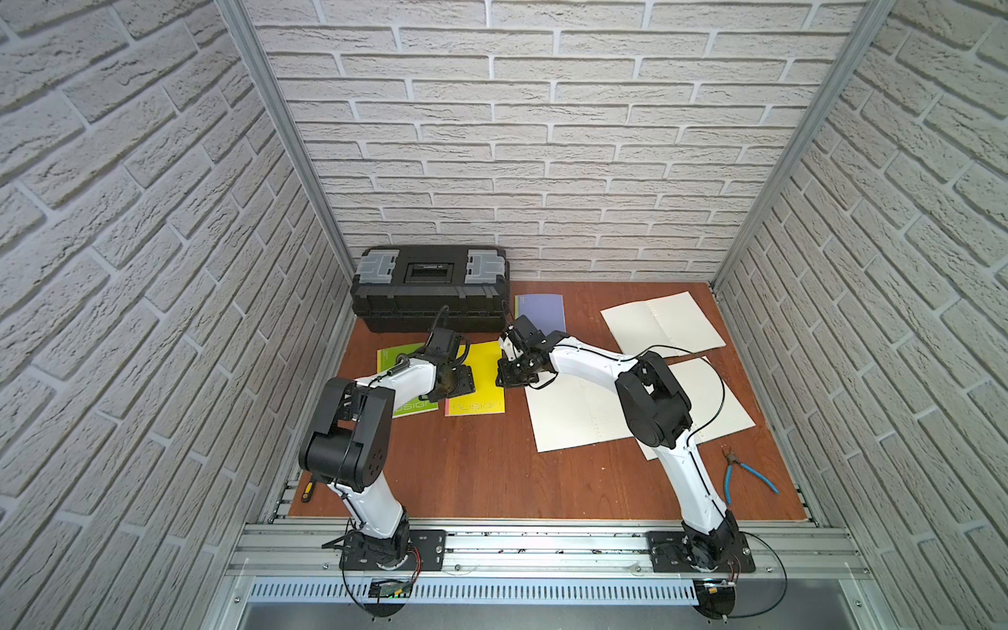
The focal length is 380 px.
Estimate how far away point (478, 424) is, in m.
0.93
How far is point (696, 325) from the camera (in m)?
1.12
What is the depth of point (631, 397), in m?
0.57
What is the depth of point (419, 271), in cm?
101.6
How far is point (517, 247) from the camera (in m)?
1.18
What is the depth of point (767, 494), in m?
0.84
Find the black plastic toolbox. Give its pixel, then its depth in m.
(401, 288), 0.971 m
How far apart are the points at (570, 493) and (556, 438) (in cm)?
12.5
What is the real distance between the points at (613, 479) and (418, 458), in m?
0.45
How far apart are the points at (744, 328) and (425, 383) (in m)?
0.97
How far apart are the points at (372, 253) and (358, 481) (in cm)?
72.2
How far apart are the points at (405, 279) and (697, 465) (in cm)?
77.0
